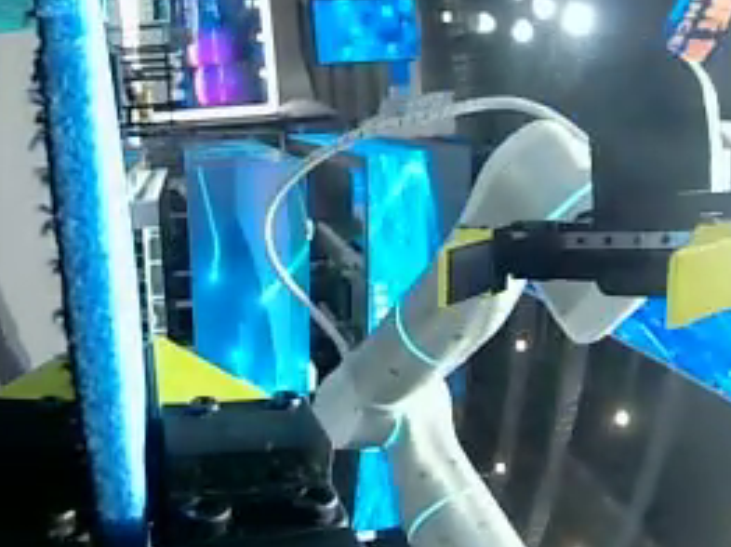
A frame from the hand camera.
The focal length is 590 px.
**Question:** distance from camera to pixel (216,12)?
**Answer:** Depth: 5566 mm.

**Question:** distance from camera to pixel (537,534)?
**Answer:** Depth: 6241 mm.

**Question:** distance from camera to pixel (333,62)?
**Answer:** Depth: 6135 mm.

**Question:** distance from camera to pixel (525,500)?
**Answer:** Depth: 6386 mm.

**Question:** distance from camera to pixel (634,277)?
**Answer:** Depth: 264 mm.

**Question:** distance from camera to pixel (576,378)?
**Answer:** Depth: 5683 mm.

